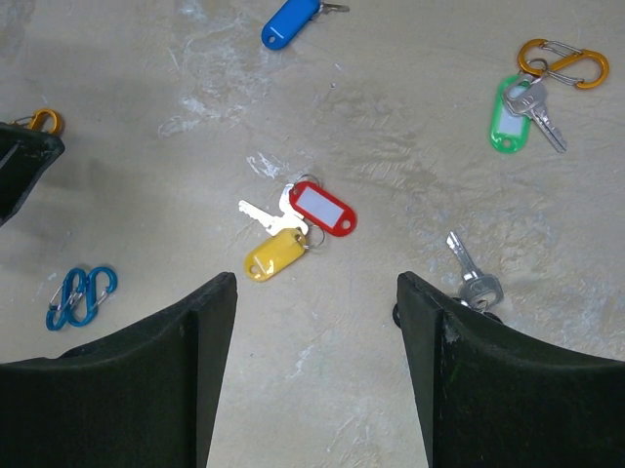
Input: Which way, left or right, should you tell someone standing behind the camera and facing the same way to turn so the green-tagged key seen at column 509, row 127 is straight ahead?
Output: right
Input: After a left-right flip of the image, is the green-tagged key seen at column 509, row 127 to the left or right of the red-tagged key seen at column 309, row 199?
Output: left
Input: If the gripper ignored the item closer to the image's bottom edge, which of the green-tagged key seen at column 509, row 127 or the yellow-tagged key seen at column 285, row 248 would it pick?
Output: the green-tagged key
